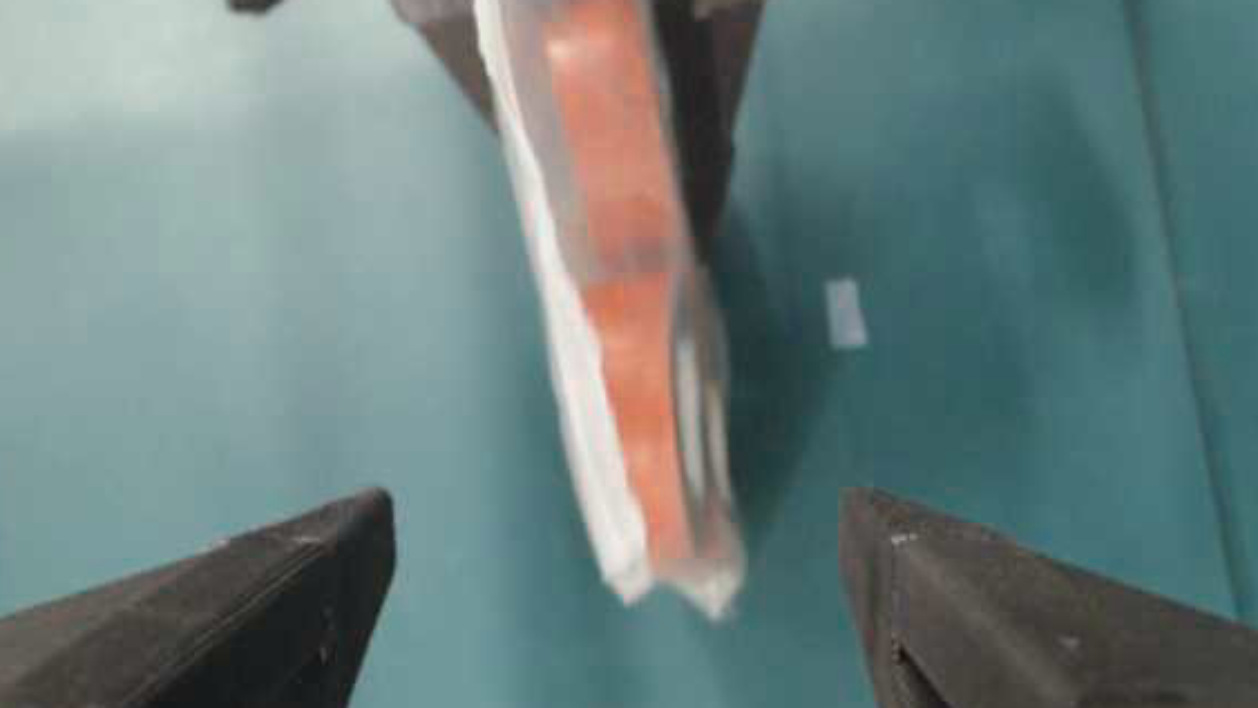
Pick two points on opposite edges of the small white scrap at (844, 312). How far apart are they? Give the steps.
Physical size ≈ 1.9 cm
Edge pixels: (839, 280), (850, 348)
Size in the image = √((850 − 839)² + (348 − 280)²) = 69 px
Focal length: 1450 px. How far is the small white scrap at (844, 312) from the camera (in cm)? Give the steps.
Distance = focal length × physical size / size in the image = 1450 × 1.9 / 69 = 39.9 cm
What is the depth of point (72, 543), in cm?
41.3
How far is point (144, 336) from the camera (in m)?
0.42
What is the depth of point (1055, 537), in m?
0.37
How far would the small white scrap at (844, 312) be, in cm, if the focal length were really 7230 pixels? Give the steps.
Distance = focal length × physical size / size in the image = 7230 × 1.9 / 69 = 199.1 cm
